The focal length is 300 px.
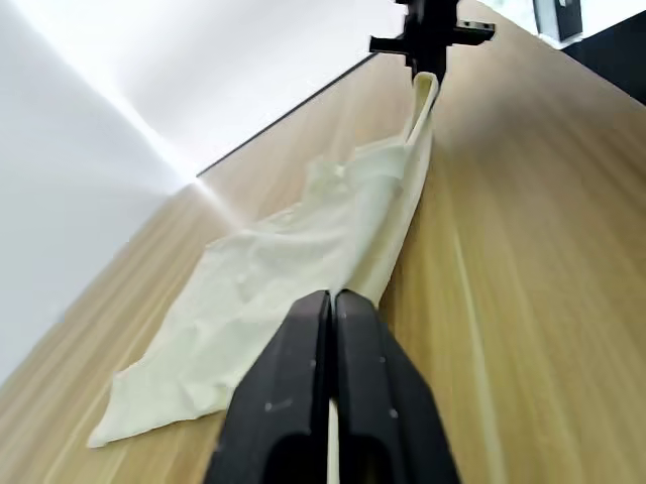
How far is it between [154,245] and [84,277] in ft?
0.60

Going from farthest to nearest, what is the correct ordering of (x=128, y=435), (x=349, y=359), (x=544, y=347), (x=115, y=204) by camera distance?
(x=115, y=204), (x=128, y=435), (x=544, y=347), (x=349, y=359)

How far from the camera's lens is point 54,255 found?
2.128 ft

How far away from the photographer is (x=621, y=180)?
19.3 centimetres

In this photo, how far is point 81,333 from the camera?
53.3cm

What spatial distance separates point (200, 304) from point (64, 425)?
217mm

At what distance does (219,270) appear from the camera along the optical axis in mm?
361

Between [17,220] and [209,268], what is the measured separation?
1.762ft

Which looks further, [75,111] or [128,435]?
[75,111]

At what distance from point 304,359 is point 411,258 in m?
0.19

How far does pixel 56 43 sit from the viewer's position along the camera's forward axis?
736 mm

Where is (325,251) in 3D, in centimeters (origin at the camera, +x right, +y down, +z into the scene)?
(-0.2, -0.9, 26.4)

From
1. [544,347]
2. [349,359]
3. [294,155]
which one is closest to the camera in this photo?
[349,359]

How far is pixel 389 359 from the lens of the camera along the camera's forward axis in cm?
6.5

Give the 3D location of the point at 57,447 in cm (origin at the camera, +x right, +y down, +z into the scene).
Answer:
(-29.3, 20.1, 32.5)

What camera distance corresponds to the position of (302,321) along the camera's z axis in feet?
0.25

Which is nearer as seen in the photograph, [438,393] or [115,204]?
[438,393]

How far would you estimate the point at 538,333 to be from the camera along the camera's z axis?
15.9 centimetres

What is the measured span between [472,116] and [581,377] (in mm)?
289

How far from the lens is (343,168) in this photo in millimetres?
348

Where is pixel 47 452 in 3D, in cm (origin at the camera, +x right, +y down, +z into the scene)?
(-30.5, 20.8, 32.6)

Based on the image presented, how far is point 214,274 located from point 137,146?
71.0 centimetres

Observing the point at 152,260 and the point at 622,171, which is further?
the point at 152,260
